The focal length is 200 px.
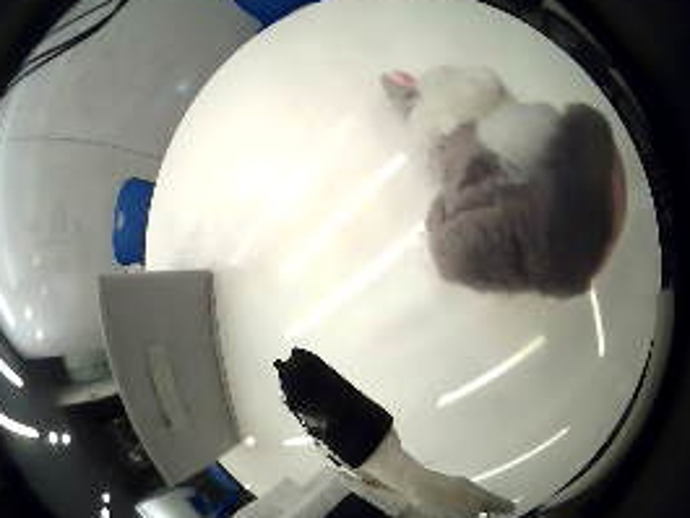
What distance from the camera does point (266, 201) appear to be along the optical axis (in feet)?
0.670

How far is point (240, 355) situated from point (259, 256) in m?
0.141

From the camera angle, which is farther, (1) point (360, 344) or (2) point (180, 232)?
(2) point (180, 232)

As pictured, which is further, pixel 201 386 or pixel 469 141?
pixel 201 386

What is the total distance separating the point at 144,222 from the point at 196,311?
0.883m

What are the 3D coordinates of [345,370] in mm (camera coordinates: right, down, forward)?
(2, 103, 165)

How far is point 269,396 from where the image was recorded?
0.202 m

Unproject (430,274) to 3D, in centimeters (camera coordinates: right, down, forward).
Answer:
(6.3, 1.1, 14.0)

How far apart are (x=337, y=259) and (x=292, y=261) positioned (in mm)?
48

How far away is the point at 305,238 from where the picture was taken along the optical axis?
7.20 inches

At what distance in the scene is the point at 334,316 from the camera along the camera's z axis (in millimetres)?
170

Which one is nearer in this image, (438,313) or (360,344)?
(438,313)

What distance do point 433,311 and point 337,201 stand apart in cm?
11.9

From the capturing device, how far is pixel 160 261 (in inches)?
13.68

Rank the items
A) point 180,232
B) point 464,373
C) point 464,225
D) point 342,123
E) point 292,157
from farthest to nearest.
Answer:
point 180,232 → point 292,157 → point 342,123 → point 464,373 → point 464,225

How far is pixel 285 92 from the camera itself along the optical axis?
19.9 cm

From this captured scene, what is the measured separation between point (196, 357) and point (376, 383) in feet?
0.773

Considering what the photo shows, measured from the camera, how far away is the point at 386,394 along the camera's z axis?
0.149 m

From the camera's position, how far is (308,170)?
18.3 centimetres

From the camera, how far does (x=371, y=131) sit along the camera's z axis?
158mm

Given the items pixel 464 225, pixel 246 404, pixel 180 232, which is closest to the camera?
pixel 464 225

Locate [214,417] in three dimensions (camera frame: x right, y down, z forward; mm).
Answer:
(-191, 244, 200)
